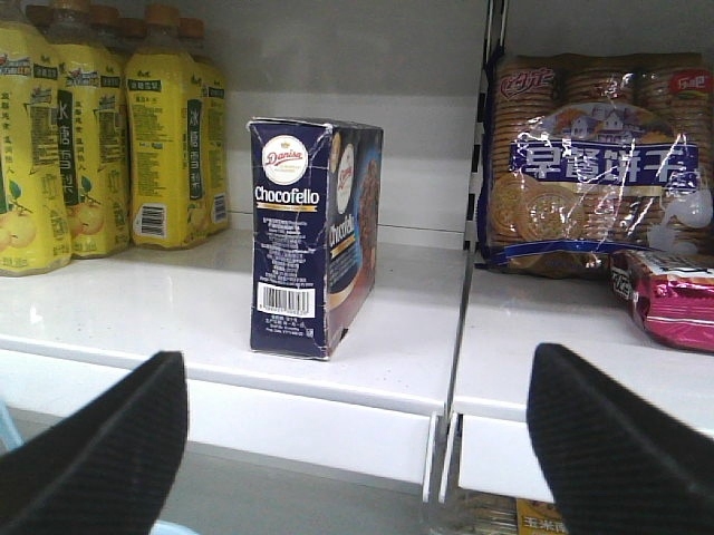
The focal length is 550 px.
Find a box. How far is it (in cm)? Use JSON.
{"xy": [312, 234], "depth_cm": 27.0}
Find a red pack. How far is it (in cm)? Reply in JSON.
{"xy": [669, 295], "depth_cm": 30.0}
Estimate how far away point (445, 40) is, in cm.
53.5
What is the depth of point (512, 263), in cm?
46.2
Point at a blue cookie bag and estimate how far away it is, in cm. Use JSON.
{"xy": [591, 168], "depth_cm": 44.2}
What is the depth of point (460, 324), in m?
0.35
